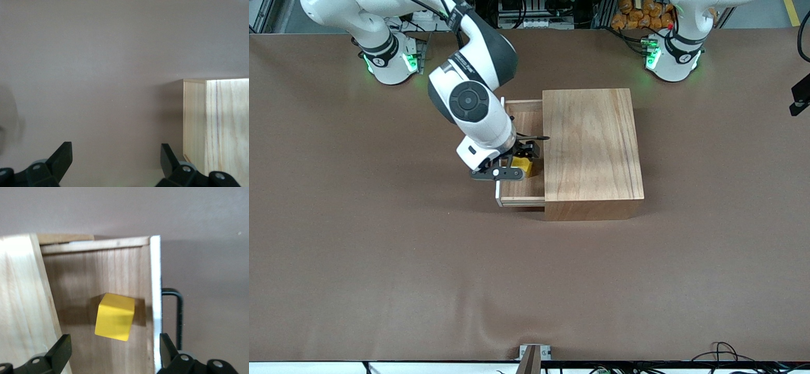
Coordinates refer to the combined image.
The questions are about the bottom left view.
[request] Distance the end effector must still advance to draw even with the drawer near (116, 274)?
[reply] 7.6 cm.
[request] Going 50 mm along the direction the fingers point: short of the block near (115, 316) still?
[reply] No.
